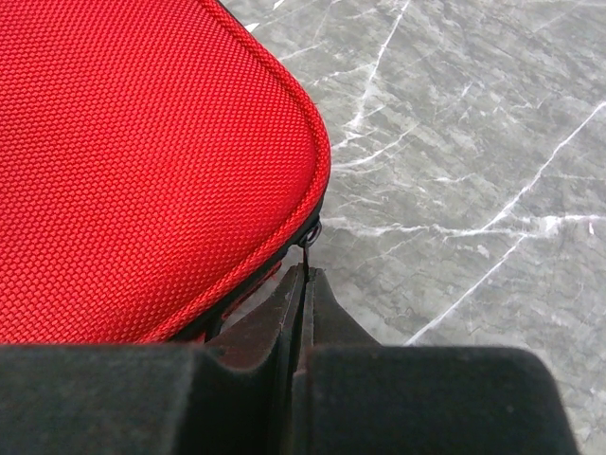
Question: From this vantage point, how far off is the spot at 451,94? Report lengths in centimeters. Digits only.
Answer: 27.7

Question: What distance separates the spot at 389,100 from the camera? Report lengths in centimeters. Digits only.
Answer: 26.7

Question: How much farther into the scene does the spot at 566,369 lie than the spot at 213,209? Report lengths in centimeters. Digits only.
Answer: 9.0

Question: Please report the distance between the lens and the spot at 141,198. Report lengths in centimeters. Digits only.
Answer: 13.5

